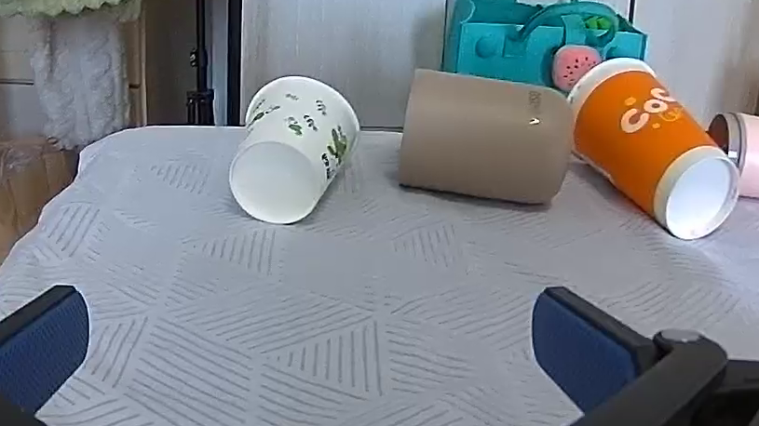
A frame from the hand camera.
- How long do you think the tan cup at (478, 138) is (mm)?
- 105 mm
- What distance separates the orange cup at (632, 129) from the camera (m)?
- 0.42 m
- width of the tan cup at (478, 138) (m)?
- 0.07 m
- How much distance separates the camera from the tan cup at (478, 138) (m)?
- 0.41 m
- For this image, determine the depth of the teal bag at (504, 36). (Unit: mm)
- 948 mm
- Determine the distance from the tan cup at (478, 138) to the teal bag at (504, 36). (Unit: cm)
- 58 cm
